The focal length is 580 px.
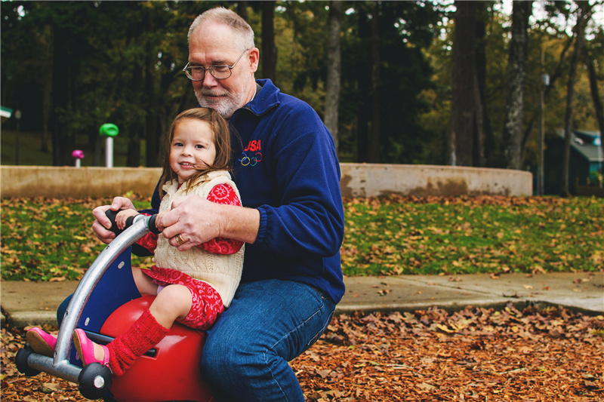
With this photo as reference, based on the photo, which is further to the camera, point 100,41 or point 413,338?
point 100,41

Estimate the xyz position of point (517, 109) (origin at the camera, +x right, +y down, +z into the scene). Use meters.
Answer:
(6.91, -2.93, 18.52)

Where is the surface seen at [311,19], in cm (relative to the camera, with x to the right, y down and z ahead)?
(43, -833, 2645)

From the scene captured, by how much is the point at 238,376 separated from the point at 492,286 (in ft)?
17.3

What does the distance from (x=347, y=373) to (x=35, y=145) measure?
52.8 m

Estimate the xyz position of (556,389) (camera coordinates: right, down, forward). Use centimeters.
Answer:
(160, 119, 364)

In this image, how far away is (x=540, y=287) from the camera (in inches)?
265

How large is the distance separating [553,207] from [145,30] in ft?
61.4

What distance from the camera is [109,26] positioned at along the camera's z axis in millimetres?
21422

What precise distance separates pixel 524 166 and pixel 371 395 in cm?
4660

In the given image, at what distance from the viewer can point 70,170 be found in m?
11.7

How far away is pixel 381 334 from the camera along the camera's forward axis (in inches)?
193

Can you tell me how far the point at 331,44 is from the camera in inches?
672

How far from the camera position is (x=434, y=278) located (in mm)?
7238

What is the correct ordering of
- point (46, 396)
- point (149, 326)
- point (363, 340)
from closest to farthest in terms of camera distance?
1. point (149, 326)
2. point (46, 396)
3. point (363, 340)

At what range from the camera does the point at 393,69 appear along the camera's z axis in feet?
89.1

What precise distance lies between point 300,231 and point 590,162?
56266mm

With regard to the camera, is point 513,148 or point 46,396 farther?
point 513,148

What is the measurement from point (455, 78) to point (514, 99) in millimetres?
3852

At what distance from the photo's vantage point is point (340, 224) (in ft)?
7.47

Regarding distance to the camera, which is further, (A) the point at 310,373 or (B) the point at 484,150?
(B) the point at 484,150

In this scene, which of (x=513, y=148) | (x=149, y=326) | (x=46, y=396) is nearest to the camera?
(x=149, y=326)

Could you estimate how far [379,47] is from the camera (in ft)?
87.4
